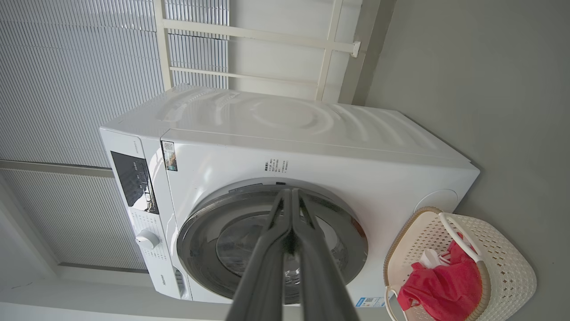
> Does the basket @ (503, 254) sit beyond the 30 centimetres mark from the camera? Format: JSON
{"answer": true}
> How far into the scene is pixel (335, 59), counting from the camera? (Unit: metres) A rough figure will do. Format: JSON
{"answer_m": 1.22}
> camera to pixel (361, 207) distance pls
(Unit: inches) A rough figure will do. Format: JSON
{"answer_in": 20}
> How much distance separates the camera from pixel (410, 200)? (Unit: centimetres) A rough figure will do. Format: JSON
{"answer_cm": 50}
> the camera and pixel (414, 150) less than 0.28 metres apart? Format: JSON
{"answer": false}
